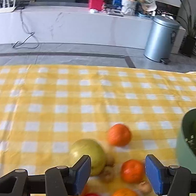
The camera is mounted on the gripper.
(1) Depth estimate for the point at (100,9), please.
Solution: 66.9 inches
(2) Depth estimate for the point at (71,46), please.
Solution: 67.2 inches
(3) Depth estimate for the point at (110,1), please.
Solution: 70.7 inches
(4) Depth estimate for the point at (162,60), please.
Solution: 66.7 inches
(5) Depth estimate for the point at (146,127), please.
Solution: 17.1 inches
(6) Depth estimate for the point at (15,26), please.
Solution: 61.0 inches
